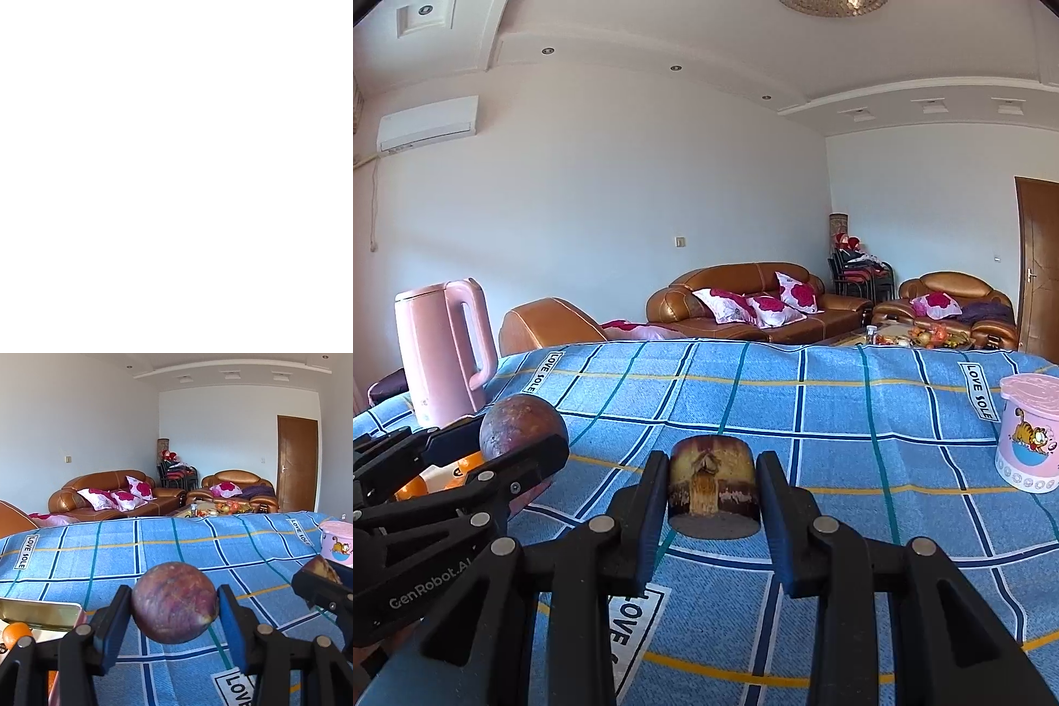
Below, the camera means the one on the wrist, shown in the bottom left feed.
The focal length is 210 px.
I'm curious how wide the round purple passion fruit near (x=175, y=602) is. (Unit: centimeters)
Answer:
4.5 cm
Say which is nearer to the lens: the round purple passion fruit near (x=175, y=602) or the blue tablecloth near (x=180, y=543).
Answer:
The round purple passion fruit
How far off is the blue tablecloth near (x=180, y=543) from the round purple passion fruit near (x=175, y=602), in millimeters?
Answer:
300 mm
